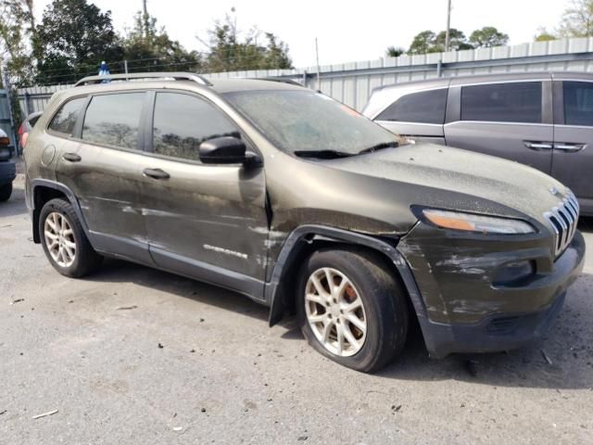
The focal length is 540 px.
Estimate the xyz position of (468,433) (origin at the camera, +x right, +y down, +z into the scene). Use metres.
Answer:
(0.82, 1.00, 2.56)

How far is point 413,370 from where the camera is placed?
3.14 meters

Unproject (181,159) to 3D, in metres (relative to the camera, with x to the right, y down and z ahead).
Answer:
(-0.81, -0.44, 3.79)

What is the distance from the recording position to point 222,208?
11.5 feet

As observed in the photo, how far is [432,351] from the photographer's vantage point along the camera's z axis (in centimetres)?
290

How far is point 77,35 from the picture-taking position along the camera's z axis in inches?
973

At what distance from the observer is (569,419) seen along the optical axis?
104 inches

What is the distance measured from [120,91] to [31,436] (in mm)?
2722

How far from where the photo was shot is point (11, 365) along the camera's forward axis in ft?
11.0

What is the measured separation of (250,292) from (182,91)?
1.54m

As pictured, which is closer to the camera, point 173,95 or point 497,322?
point 497,322

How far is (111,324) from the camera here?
3910mm

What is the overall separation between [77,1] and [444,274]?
26904 mm

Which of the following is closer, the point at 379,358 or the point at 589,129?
the point at 379,358

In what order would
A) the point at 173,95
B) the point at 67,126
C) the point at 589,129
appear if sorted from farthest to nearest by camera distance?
1. the point at 589,129
2. the point at 67,126
3. the point at 173,95

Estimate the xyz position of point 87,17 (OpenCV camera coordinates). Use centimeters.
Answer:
(-983, -965, 2531)

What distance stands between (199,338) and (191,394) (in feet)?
2.29

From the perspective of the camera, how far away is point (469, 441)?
2.50m

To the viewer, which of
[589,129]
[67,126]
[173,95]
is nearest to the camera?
[173,95]

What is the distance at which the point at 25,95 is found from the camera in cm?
1698

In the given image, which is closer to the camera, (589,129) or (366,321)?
(366,321)

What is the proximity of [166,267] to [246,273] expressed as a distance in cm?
84

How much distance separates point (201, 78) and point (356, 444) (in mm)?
2734
